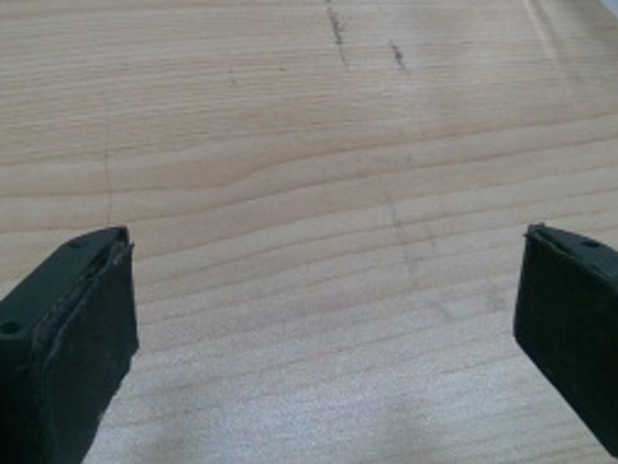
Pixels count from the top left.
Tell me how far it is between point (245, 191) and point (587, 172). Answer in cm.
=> 11.4cm.
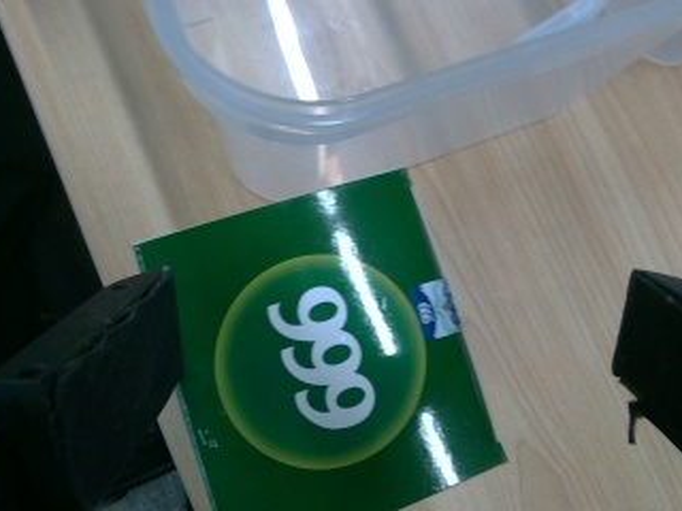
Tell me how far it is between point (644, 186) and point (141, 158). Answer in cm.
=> 23.8cm.
